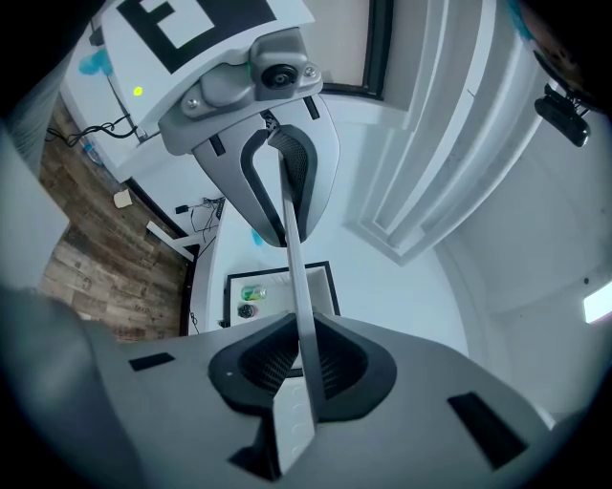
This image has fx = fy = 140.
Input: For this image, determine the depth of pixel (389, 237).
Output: Roughly 1.31 metres from the viewpoint.
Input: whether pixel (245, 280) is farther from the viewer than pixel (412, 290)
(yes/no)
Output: no
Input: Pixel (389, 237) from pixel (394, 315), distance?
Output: I get 0.74 metres.
